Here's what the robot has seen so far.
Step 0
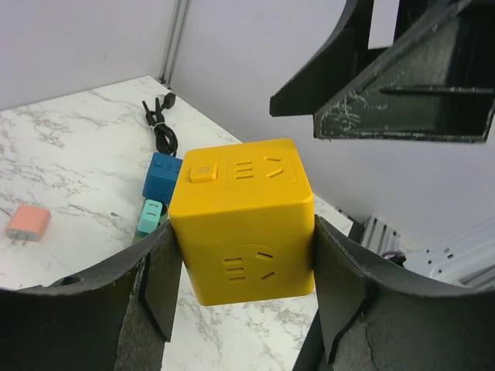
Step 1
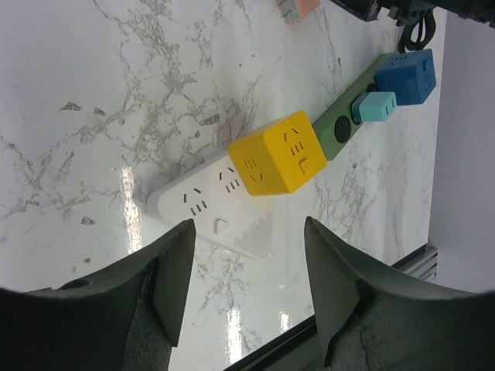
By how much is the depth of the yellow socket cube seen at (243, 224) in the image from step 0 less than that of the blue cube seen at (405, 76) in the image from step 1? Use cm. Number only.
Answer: 29.5
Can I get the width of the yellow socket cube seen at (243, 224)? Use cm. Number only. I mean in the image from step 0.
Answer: 5.7
